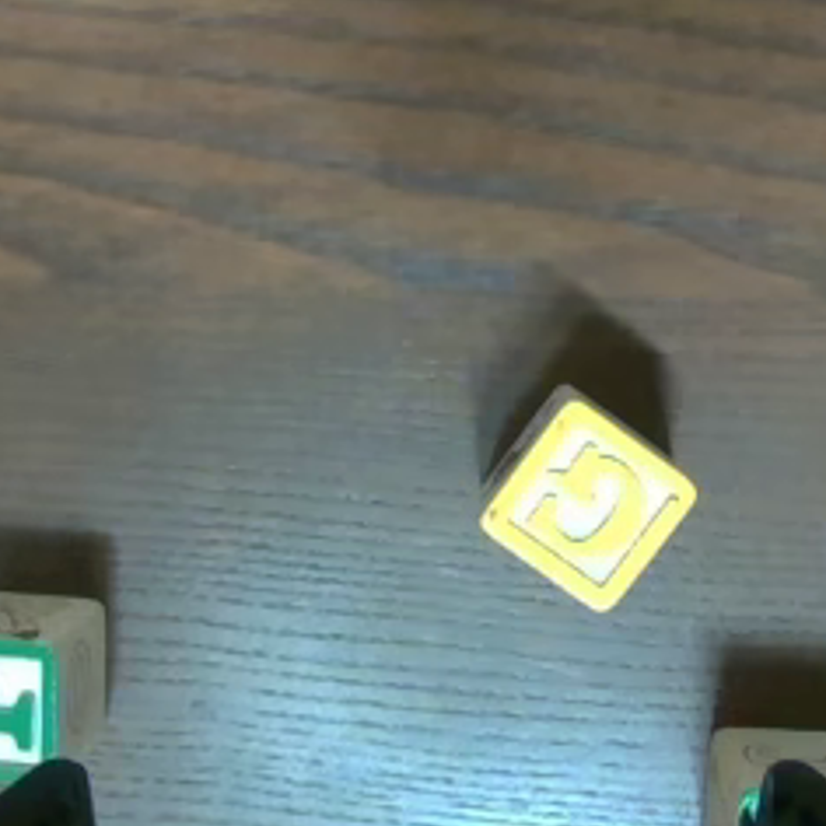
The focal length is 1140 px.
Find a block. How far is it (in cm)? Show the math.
Location: (586, 509)
Edge pixels: (514, 450), (655, 552)
Span in pixels = sqrt((655 - 514)^2 + (552 - 450)^2) = 174 px
Actual span: about 3.3 cm
Distance = focal length * actual span / span in pixels = 1140 * 3.3 / 174 = 21.6 cm
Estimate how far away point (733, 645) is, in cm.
24.4
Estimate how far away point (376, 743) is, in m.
0.252
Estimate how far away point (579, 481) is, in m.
0.212
